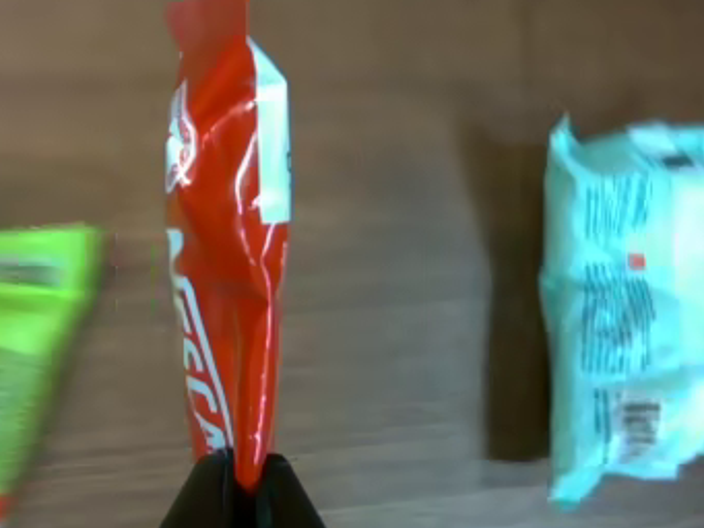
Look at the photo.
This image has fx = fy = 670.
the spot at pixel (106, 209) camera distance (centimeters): 19.7
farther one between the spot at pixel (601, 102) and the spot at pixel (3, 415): spot at pixel (601, 102)
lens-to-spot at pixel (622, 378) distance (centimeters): 23.6
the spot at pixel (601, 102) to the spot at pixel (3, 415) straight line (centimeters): 23.6
